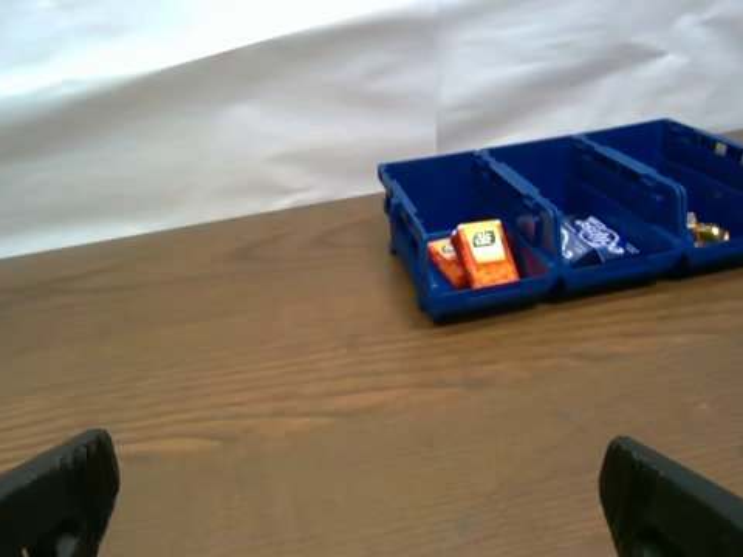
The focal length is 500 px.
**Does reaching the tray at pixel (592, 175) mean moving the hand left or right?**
right

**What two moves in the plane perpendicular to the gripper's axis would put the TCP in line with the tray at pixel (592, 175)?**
right by 19.9 centimeters, down by 4.6 centimeters

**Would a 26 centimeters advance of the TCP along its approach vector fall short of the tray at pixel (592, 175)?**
yes

